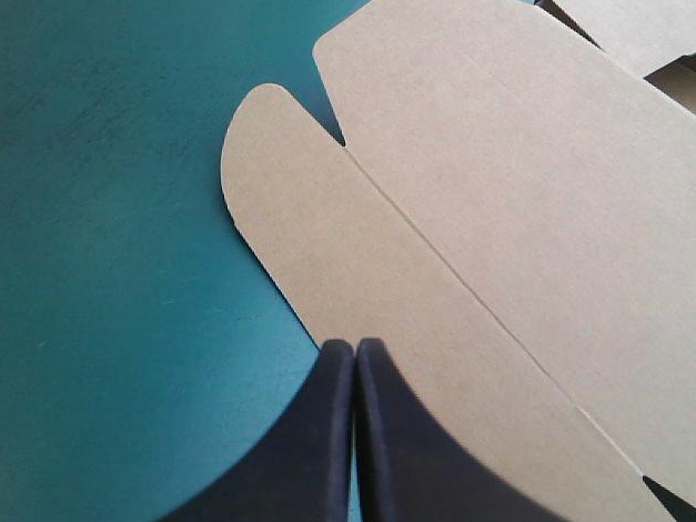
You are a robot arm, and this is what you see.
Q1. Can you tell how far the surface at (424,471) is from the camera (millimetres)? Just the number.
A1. 73

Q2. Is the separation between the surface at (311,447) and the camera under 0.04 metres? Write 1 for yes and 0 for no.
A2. 0

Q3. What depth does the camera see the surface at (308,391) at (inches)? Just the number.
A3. 3.8

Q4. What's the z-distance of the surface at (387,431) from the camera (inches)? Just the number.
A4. 3.3

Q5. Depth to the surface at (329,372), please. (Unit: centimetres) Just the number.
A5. 10.2

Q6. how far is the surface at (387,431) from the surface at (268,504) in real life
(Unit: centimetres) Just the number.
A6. 2.4

